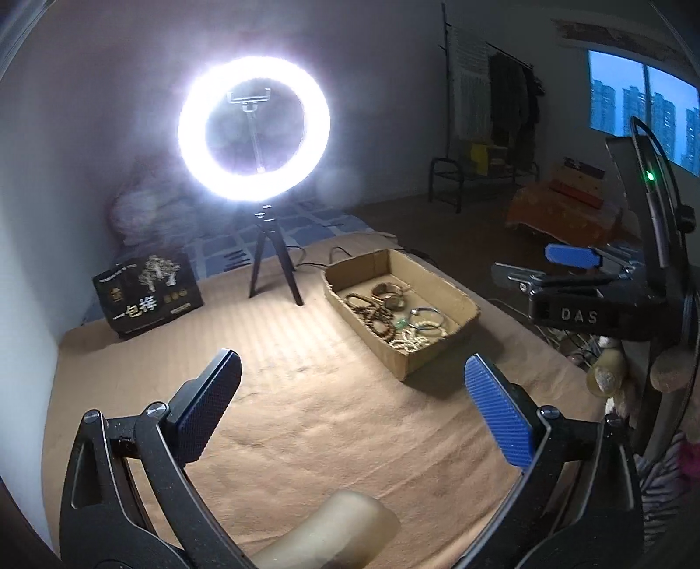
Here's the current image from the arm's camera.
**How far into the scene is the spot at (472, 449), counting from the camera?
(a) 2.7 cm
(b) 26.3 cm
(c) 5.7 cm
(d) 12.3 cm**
b

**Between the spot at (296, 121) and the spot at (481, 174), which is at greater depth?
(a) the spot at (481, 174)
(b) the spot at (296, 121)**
a

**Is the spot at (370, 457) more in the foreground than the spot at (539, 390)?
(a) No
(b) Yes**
b

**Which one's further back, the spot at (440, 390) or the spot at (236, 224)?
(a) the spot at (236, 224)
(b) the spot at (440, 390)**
a

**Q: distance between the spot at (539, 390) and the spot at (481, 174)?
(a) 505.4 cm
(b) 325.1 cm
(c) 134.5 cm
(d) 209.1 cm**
d

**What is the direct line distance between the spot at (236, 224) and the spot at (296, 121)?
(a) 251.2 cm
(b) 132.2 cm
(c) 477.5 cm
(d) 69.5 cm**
d

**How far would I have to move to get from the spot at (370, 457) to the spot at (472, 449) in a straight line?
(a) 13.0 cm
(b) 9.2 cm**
a

